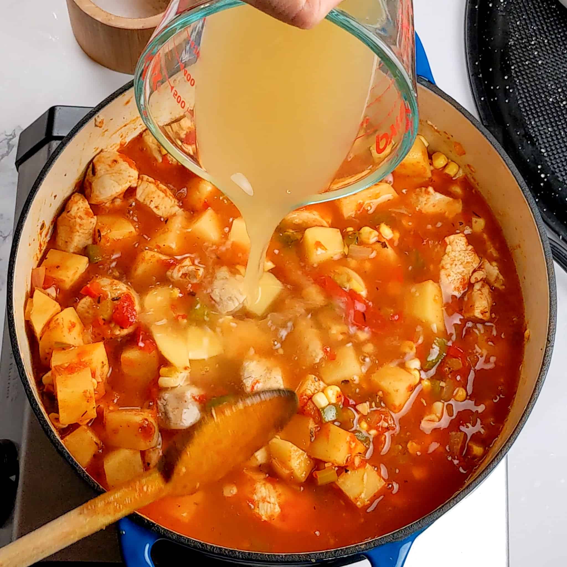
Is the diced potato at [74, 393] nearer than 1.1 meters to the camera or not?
Yes.
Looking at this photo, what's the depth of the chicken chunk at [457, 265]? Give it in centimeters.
Approx. 56.1 centimeters.
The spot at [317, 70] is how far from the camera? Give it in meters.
Approx. 0.452 meters.
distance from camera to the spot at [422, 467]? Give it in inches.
Approx. 20.5 inches.
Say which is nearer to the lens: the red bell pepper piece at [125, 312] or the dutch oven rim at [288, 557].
The dutch oven rim.
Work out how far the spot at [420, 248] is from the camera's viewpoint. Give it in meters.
Approx. 0.573 meters.
